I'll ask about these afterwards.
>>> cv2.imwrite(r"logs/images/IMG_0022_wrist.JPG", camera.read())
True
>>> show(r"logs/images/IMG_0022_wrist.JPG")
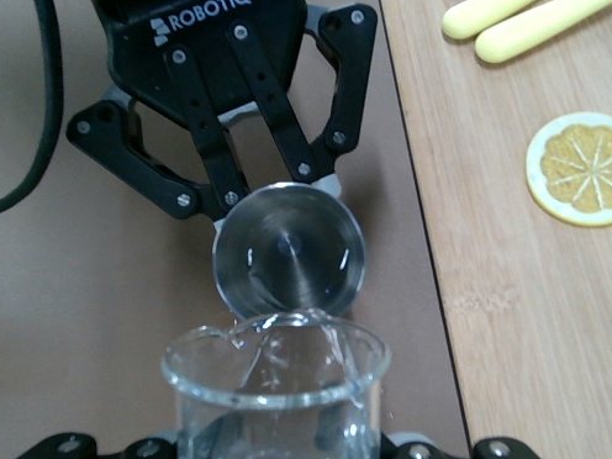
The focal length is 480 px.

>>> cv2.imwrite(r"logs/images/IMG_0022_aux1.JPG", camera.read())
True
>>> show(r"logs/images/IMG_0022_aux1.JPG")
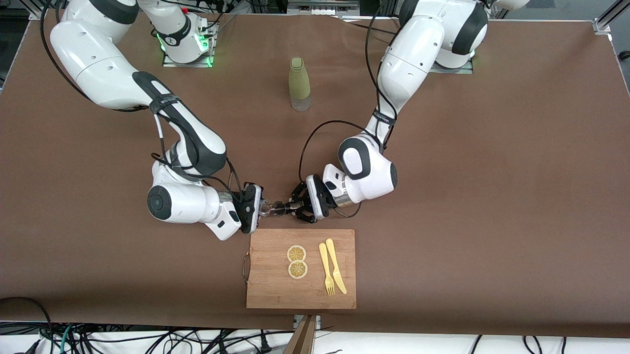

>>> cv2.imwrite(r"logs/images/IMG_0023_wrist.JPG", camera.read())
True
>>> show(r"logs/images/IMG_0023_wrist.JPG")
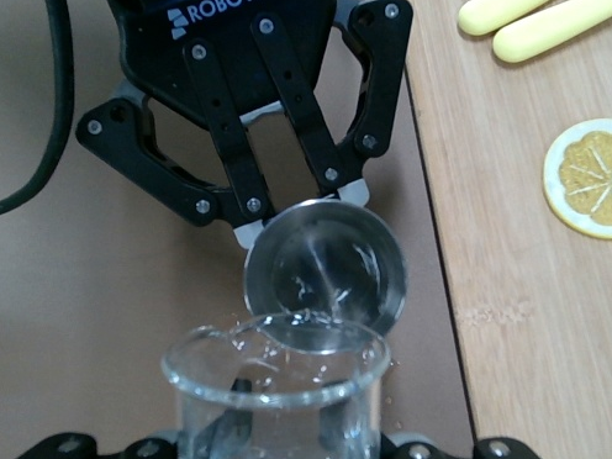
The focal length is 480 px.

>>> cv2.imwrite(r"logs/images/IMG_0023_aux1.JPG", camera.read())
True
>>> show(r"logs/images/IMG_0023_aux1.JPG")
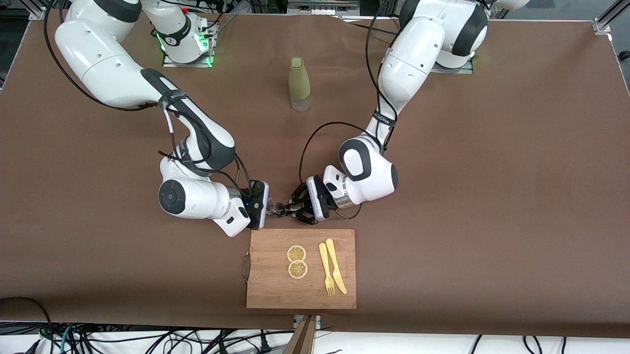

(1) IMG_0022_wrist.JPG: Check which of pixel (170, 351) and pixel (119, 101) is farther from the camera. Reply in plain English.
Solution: Pixel (170, 351) is deeper.
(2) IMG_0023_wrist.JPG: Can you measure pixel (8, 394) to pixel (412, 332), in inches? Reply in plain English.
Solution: My estimate is 9.9 inches.
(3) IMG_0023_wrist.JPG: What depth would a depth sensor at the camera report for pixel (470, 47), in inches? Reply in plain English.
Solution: The depth is 10.1 inches.
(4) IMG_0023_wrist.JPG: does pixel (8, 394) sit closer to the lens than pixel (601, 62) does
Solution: No
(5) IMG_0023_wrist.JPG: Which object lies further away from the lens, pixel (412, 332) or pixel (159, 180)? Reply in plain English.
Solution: That's pixel (412, 332).
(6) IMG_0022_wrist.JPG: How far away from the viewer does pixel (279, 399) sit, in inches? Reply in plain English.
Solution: 4.4 inches or so.
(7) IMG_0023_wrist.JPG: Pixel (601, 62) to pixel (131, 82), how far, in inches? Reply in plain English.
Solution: ~8.8 inches
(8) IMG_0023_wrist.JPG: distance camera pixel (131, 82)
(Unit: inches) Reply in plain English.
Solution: Its depth is about 6.5 inches.
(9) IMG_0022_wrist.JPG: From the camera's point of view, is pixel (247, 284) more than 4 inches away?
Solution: Yes
